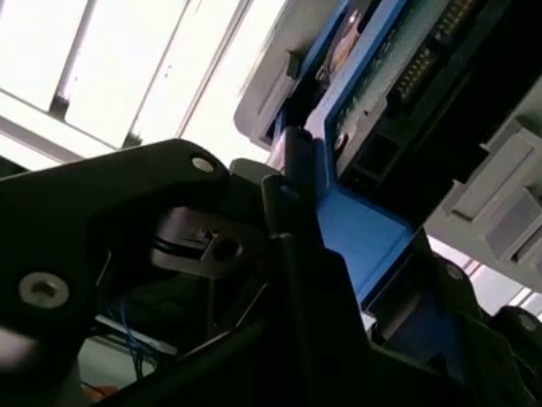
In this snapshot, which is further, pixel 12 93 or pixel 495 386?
pixel 12 93

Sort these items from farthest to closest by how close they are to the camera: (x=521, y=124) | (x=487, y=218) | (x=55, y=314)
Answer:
(x=487, y=218), (x=521, y=124), (x=55, y=314)

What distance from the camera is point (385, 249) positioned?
12.6 centimetres

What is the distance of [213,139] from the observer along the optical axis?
0.278m

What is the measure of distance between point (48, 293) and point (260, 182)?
66 millimetres

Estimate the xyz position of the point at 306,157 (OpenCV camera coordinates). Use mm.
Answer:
(10, -12, 144)

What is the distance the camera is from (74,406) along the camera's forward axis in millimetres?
69

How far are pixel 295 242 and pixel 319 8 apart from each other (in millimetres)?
170

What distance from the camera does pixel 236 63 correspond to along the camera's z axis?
0.258 metres

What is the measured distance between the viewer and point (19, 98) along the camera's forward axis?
0.908ft

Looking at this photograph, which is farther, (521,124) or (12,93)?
(12,93)

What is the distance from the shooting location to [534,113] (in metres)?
0.249

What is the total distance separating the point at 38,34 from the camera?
10.21 inches

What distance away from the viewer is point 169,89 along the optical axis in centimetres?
26.7

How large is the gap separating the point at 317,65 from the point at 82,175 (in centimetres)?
15.8

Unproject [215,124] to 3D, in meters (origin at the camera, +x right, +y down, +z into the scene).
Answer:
(-0.028, -0.040, 0.274)

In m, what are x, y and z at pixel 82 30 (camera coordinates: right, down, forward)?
(-0.089, -0.082, 0.257)

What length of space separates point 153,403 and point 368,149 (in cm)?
7.3

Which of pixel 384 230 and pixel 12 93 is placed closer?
pixel 384 230

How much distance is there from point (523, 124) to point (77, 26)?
0.714 feet

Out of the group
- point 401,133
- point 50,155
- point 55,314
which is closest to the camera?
point 55,314

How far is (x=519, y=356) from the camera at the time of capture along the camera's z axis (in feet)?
0.359

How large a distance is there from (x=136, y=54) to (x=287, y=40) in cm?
7.4
